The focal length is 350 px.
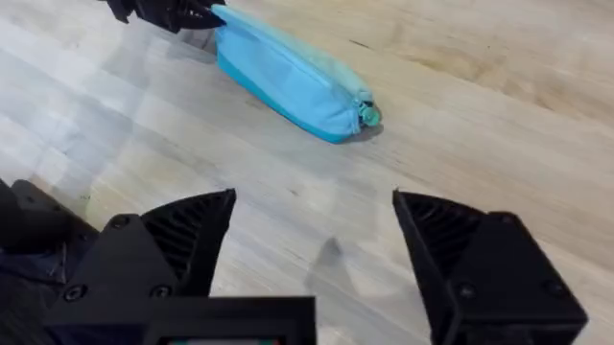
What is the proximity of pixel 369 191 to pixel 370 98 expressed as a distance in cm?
10.6

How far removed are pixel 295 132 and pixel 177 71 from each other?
21.0 centimetres

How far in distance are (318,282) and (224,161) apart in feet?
0.635

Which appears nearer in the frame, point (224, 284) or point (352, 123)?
point (352, 123)

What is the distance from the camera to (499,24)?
424mm

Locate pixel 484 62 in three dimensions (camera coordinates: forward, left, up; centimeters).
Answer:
(41.6, -20.5, 12.4)

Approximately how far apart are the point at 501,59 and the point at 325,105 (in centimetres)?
21.9

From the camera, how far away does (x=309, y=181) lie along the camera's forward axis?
1.387 feet

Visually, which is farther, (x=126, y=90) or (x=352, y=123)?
(x=126, y=90)

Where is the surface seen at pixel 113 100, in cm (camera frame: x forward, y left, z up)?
(52.1, 29.3, 10.0)

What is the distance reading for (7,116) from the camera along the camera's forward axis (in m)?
0.559

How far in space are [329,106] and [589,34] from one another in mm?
309

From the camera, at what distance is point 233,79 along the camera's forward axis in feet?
1.581

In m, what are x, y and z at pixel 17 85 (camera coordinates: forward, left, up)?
(0.573, 0.480, 0.134)

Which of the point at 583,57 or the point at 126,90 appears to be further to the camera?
the point at 126,90

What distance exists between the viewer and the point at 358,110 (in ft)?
1.219

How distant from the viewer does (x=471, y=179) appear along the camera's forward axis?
383 millimetres

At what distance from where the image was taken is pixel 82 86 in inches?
21.32

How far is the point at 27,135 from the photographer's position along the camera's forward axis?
1.769 feet

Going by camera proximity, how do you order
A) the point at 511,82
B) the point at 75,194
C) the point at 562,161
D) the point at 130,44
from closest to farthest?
the point at 562,161, the point at 511,82, the point at 75,194, the point at 130,44

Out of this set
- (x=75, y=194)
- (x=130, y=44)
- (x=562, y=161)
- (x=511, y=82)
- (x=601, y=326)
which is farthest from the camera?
(x=130, y=44)

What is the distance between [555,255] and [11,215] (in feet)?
1.908

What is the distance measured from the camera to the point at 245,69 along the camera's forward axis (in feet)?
1.401
